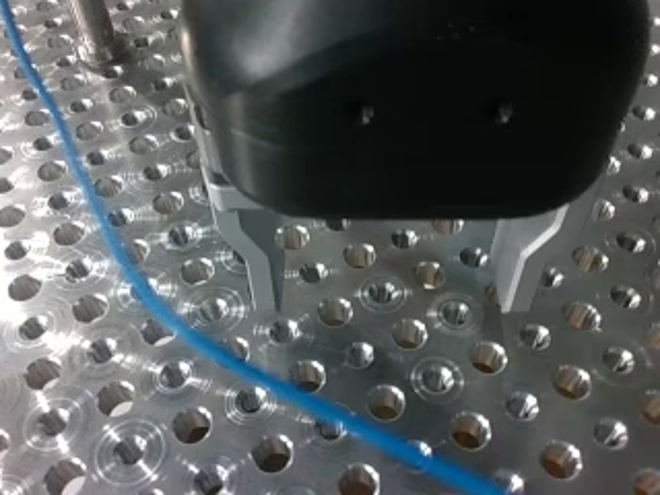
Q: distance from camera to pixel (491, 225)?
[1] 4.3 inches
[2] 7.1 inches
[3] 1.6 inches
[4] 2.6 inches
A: 2
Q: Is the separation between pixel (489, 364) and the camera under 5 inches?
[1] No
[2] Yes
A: 1
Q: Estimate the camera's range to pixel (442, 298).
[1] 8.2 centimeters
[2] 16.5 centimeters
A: 2
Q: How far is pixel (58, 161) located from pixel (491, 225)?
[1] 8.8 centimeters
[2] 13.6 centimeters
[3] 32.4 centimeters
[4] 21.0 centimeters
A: 2
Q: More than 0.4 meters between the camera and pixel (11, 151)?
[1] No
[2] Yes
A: 1
